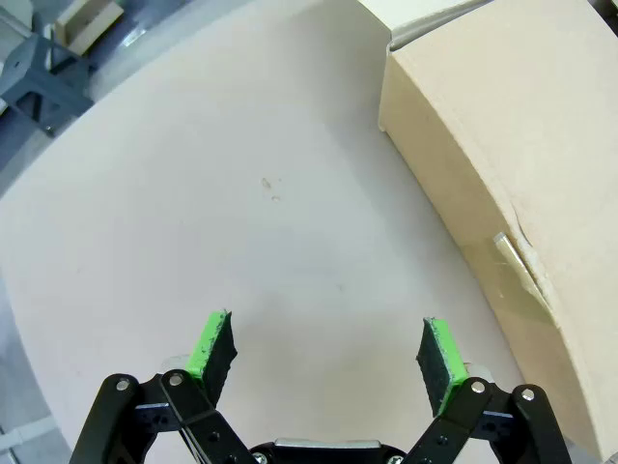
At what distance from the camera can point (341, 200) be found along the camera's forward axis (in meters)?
0.243

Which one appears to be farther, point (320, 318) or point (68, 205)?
point (68, 205)

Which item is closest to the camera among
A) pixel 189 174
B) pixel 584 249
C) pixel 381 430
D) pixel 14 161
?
pixel 584 249

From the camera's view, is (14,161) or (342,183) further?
(14,161)

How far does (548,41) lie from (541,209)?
0.092 m

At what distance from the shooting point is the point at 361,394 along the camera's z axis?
229mm

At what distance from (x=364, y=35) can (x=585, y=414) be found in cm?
30.2

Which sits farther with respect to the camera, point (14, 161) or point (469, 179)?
point (14, 161)

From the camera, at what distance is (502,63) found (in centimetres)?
13.1

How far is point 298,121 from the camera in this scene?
25.3 cm

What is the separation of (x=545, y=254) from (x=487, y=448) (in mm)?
182

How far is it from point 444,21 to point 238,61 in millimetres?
182

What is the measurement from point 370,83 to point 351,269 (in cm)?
14.1

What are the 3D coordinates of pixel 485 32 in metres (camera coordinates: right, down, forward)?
(0.084, -0.098, 0.133)

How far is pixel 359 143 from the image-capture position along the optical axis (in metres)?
0.245

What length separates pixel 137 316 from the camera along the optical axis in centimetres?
25.5

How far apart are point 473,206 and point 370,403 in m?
0.155

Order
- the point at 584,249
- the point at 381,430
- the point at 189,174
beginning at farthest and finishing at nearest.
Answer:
the point at 189,174, the point at 381,430, the point at 584,249

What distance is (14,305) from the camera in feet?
0.910

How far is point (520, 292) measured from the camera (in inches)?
5.89

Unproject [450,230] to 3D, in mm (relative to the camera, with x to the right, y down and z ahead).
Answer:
(96, -4, 225)

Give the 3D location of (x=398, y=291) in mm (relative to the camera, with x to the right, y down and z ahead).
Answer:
(61, 37, 232)

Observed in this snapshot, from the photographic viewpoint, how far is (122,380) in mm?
91
